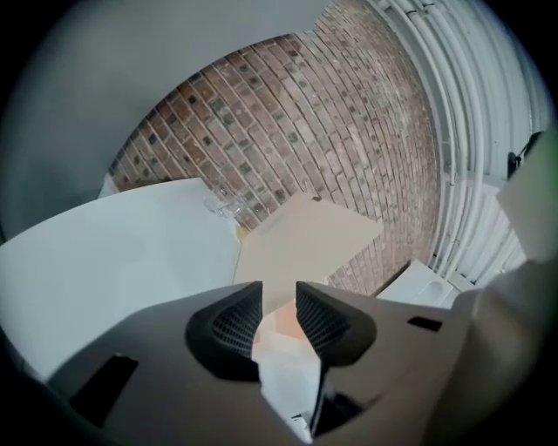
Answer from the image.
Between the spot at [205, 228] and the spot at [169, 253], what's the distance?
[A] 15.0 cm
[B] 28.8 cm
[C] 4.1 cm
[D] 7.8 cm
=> A
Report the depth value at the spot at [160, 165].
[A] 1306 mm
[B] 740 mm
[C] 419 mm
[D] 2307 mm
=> C
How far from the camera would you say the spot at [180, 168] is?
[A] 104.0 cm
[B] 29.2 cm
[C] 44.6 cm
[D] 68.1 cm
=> C
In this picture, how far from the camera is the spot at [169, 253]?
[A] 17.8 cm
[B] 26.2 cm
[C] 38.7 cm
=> A
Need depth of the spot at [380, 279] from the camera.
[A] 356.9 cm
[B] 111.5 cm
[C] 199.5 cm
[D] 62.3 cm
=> B
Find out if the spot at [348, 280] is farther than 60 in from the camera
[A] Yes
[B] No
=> B
